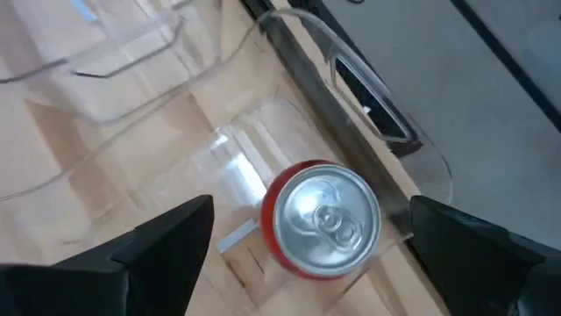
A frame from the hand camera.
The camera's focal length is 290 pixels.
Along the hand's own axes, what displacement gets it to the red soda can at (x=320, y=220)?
Right: 0.6 centimeters, down: 2.0 centimeters, forward: 2.3 centimeters
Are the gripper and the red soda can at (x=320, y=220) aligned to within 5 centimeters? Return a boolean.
True
